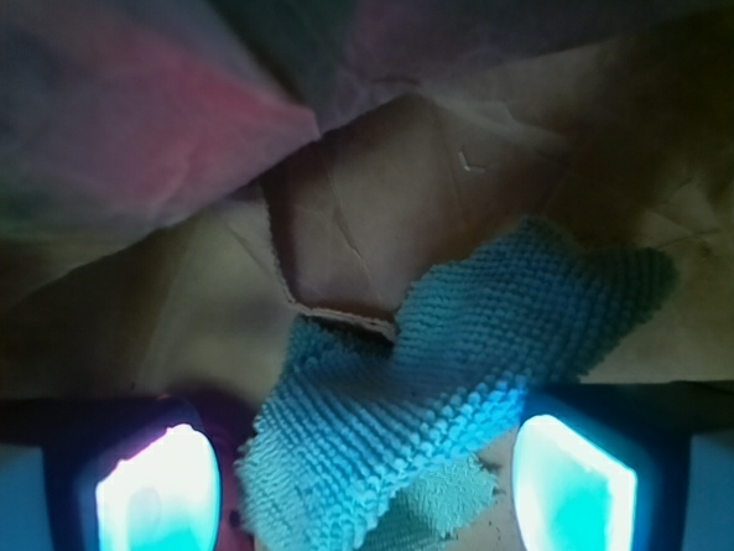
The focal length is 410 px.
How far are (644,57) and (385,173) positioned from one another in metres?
0.067

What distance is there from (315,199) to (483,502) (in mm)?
94

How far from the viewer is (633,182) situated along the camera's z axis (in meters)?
0.098

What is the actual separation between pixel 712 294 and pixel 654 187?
0.031 m

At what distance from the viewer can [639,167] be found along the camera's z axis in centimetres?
9.7

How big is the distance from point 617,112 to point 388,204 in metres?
0.059

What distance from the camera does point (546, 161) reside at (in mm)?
101

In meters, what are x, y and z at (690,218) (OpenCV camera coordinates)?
(0.079, -0.014, 0.096)

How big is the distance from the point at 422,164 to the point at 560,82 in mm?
37

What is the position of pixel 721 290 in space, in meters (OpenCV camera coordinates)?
(0.089, 0.004, 0.098)

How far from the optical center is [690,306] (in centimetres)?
10.0

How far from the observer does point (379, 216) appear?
10.6 centimetres

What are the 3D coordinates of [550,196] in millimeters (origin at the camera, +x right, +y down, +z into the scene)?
(45, -20, 102)

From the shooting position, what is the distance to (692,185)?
0.311 ft

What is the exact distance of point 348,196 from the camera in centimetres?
10.6

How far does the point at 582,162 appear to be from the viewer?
10.0 centimetres

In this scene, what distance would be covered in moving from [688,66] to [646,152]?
2.3 centimetres

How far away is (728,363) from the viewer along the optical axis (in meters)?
0.101
